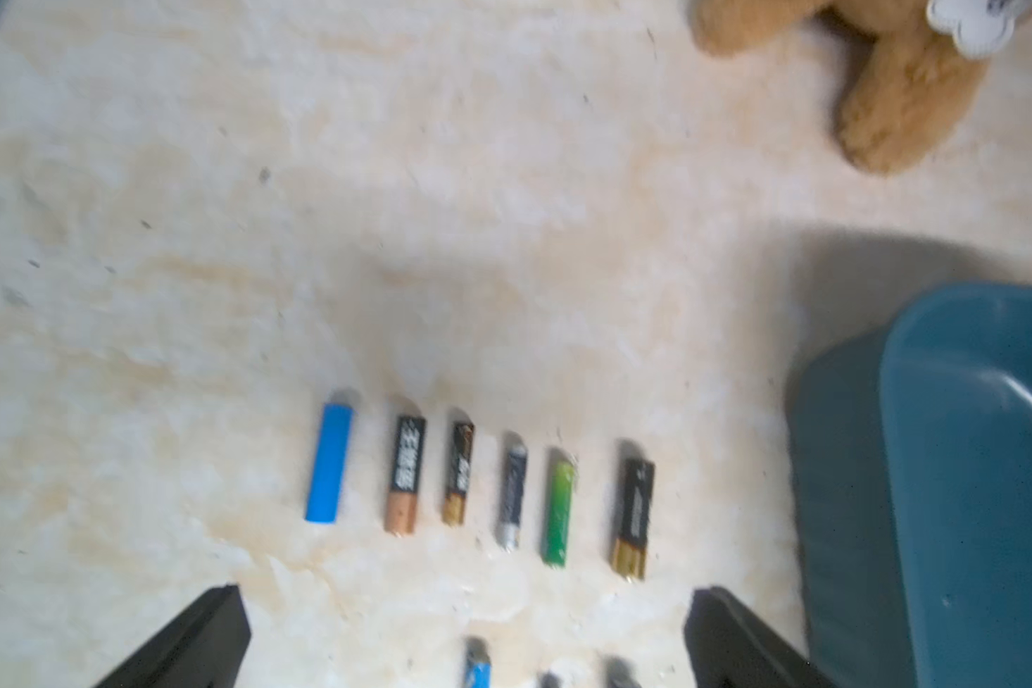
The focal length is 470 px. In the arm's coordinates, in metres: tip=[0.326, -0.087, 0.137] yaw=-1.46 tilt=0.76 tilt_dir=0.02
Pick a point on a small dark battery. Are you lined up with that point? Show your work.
Small dark battery: at (399, 524)
Spot straight below the gripper: (457, 542)
Offset right in the image ≈ -0.025 m
Offset up in the image ≈ 0.008 m
Image right, in the arm's axes = (cos(yaw), sin(yaw)) = (cos(-1.46), sin(-1.46)) = (0.111, -0.994)
Image up, in the arm's axes = (-sin(yaw), cos(yaw)) = (0.994, 0.111)
Move = offset right * image right + offset up * image up = -0.025 * (0.111, -0.994) + 0.008 * (0.994, 0.111) = (0.005, 0.026) m
New position = tip + move = (0.326, -0.087) + (0.005, 0.026) = (0.331, -0.061) m
Distance to move = sqrt(0.005^2 + 0.026^2) = 0.026 m
Lined up (within 0.02 m)? 0.026 >= 0.02, so no
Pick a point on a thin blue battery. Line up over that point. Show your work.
Thin blue battery: at (329, 468)
Spot straight below the gripper: (457, 542)
Offset right in the image ≈ -0.057 m
Offset up in the image ≈ 0.029 m
Image right, in the arm's axes = (cos(yaw), sin(yaw)) = (cos(-1.46), sin(-1.46)) = (0.111, -0.994)
Image up, in the arm's axes = (-sin(yaw), cos(yaw)) = (0.994, 0.111)
Move = offset right * image right + offset up * image up = -0.057 * (0.111, -0.994) + 0.029 * (0.994, 0.111) = (0.022, 0.060) m
New position = tip + move = (0.326, -0.087) + (0.022, 0.060) = (0.348, -0.027) m
Distance to move = sqrt(0.022^2 + 0.060^2) = 0.064 m
Lined up before the move (within 0.02 m)? 0.064 >= 0.02, so no
